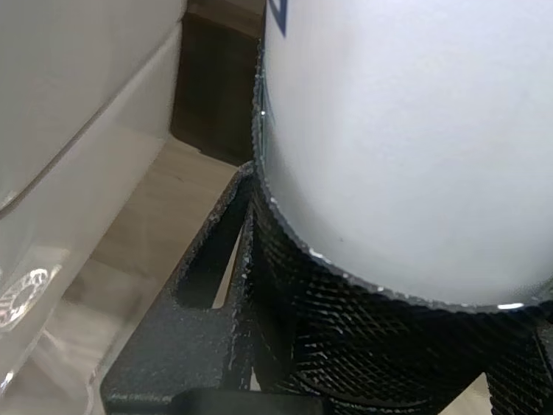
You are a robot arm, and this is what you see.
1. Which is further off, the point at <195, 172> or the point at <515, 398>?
The point at <195, 172>
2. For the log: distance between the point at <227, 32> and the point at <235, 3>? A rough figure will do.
19 millimeters
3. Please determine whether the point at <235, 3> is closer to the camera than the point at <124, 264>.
Yes
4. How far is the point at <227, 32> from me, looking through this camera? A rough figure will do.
317 millimeters
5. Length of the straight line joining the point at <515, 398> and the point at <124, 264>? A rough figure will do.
581 millimeters
